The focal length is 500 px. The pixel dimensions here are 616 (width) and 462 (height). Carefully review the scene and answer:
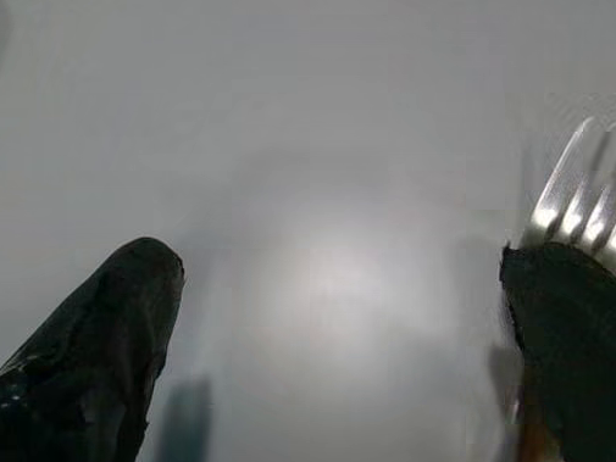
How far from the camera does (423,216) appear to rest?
0.148 metres

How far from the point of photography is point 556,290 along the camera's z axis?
3.23 inches

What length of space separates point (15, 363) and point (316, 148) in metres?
0.116

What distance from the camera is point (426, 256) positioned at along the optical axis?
142mm

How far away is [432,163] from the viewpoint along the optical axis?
15.6cm

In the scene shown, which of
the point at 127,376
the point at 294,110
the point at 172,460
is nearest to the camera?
the point at 127,376

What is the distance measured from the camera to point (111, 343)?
7.2cm

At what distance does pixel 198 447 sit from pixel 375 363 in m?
0.050

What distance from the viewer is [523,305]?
92 mm

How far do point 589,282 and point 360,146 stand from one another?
0.095 m

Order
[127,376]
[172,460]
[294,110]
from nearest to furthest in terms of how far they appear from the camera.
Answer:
1. [127,376]
2. [172,460]
3. [294,110]

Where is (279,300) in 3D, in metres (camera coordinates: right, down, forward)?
(-0.008, 0.020, 0.141)

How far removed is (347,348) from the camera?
0.134 m

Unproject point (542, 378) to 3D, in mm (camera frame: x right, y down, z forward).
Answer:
(41, 26, 87)

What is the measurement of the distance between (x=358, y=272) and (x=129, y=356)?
7.8 cm

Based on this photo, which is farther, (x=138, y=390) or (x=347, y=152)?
(x=347, y=152)

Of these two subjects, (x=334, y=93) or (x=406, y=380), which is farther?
(x=334, y=93)

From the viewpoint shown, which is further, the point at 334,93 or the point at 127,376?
the point at 334,93

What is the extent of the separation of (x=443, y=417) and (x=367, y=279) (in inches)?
1.60

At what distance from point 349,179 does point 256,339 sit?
5.7 cm

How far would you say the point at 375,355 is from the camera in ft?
0.432

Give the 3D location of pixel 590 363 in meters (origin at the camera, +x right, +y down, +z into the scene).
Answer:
(0.042, 0.020, 0.073)

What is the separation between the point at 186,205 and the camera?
0.521 feet
